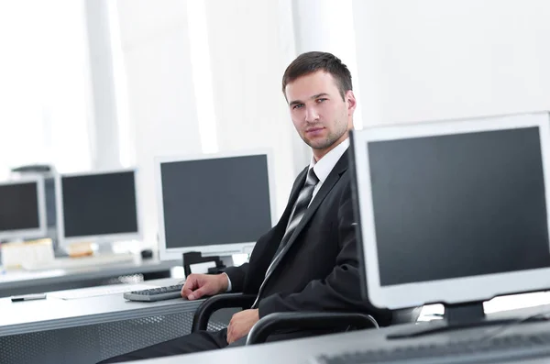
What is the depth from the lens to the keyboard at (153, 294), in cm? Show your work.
Edge pixels: (124, 298), (181, 289)
Real size across the line of sight ≈ 21.0 cm
Apparent size = √((181 − 124)² + (298 − 289)²) = 58 px
Focal length ≈ 810 px
Depth = focal length × real size ÷ apparent size = 810 × 21.0 ÷ 58 = 293.3 cm
